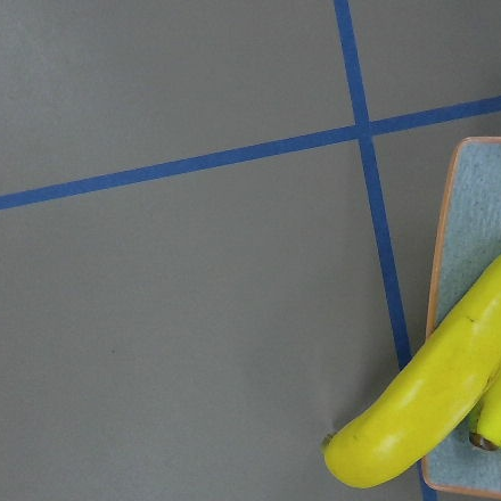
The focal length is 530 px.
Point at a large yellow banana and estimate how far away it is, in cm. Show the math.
Pixel: (433, 393)
Opposite edges: (425, 345), (480, 396)
Span in pixels = √((480 - 425)² + (396 - 345)²) = 75 px
Real span ≈ 4.2 cm
Depth = focal length × real span / span in pixels = 530 × 4.2 / 75 = 29.7 cm
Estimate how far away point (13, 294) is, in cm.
40.5
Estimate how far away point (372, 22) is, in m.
0.380
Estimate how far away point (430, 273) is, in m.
0.378
